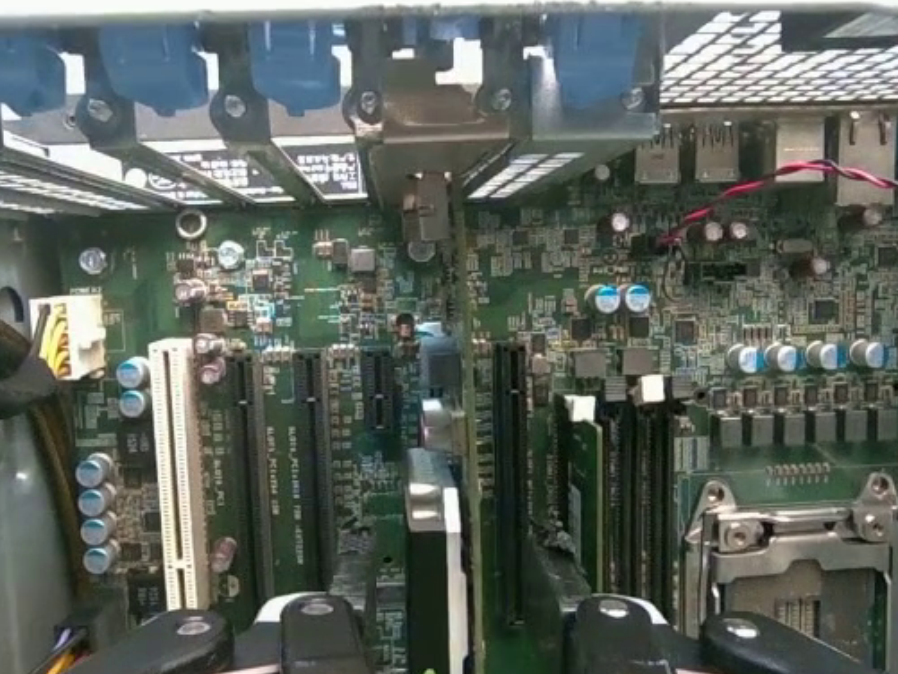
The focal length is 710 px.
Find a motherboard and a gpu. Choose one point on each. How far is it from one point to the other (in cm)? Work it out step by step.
Motherboard: pixel (707, 287), depth ≈ 22.3 cm
Gpu: pixel (438, 610), depth ≈ 14.8 cm
Offset across the image ≈ 11.4 cm
Depth offset = 22.3 - 14.8 = 7.5 cm
Distance = sqrt(offset across the image^2 + depth offset^2) = sqrt(11.4^2 + 7.5^2) = 13.6 cm
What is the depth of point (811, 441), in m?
0.224
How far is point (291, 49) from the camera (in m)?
0.095
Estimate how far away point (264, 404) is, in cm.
22.0
